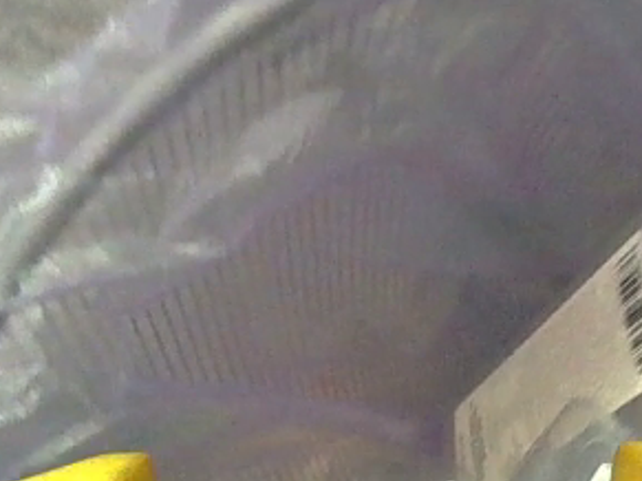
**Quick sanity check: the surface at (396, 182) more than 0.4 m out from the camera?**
No

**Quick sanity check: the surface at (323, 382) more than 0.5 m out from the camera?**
No

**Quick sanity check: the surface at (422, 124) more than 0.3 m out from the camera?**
No

